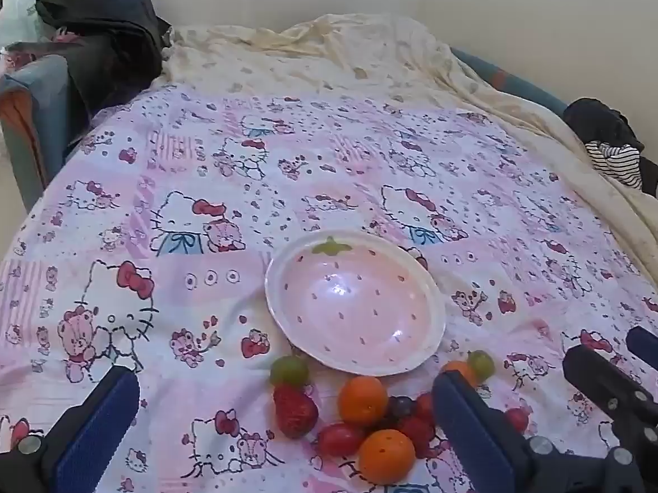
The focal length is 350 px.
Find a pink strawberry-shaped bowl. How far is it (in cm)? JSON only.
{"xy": [349, 298], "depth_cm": 38.3}
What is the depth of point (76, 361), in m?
0.272
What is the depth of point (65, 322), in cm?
28.0
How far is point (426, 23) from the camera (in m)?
1.300
